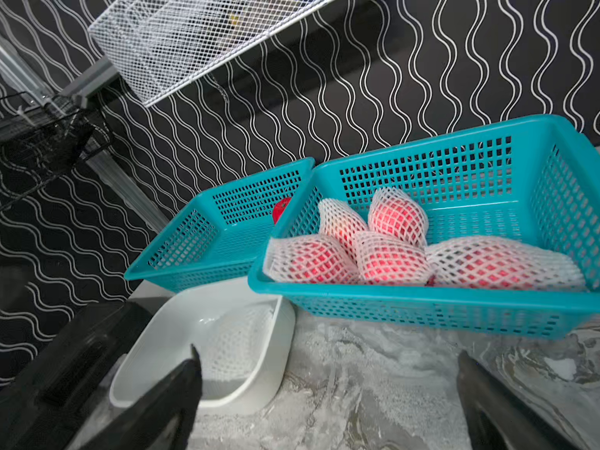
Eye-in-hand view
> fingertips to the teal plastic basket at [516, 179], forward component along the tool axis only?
286 millimeters.
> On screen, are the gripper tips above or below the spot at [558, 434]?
Above.
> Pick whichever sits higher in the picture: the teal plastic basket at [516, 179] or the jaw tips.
The teal plastic basket at [516, 179].
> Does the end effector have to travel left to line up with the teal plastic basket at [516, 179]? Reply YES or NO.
NO.
